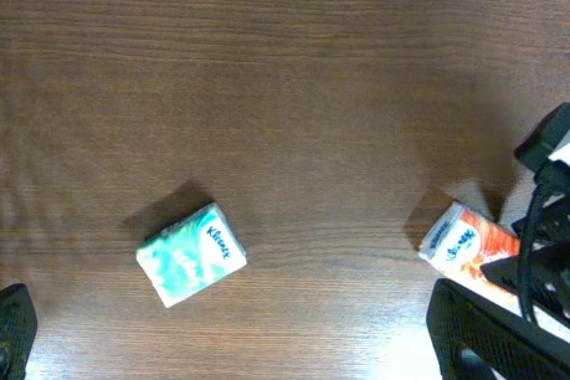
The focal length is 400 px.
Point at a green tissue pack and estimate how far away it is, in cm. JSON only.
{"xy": [193, 253], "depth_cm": 31.2}
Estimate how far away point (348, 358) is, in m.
0.35
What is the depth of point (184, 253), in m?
0.31
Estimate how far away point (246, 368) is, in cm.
35.5
